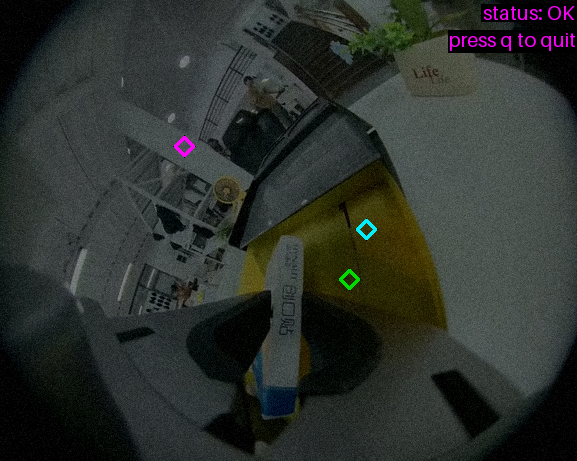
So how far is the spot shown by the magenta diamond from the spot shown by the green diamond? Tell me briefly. 65.7 inches
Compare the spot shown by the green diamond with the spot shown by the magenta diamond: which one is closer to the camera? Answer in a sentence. The spot shown by the green diamond is closest.
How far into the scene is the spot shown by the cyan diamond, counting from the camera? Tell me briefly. Estimated at 4.4 inches.
